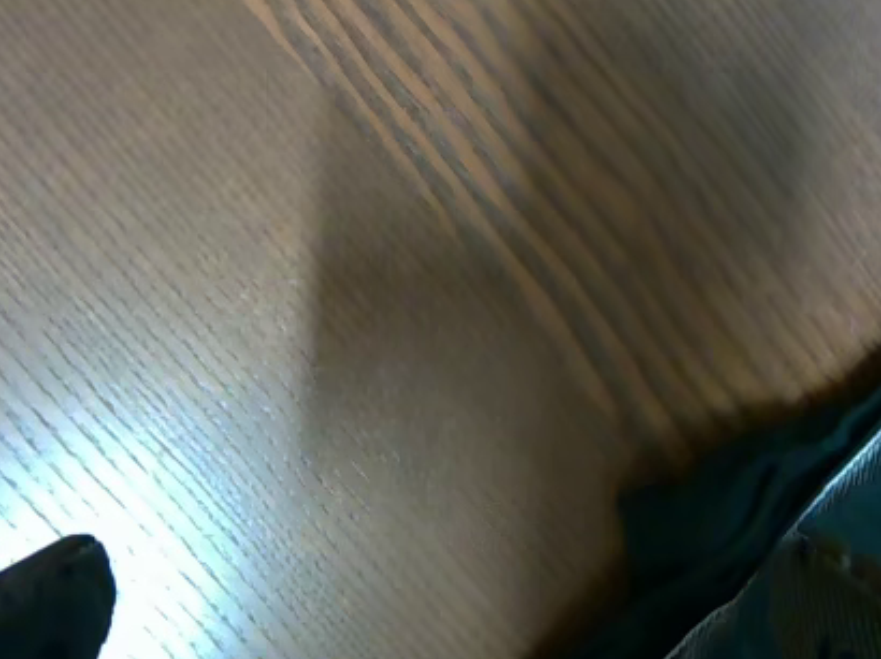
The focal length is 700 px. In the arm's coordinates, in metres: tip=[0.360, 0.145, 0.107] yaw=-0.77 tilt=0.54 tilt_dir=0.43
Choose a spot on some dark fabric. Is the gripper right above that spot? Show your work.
Dark fabric: at (708, 522)
Where the gripper would land: (357, 452)
Offset right in the image: about 0.115 m
Offset up in the image: about -0.025 m
Image right, in the arm's axes = (cos(yaw), sin(yaw)) = (cos(-0.77), sin(-0.77)) = (0.718, -0.696)
Image up, in the arm's axes = (-sin(yaw), cos(yaw)) = (0.696, 0.718)
Move = offset right * image right + offset up * image up = 0.115 * (0.718, -0.696) + (-0.025) * (0.696, 0.718) = (0.065, -0.098) m
New position = tip + move = (0.360, 0.145) + (0.065, -0.098) = (0.425, 0.047) m
Length of the move = sqrt(0.065^2 + (-0.098)^2) = 0.118 m
Lined up (within 0.02 m)? 0.118 >= 0.02, so no
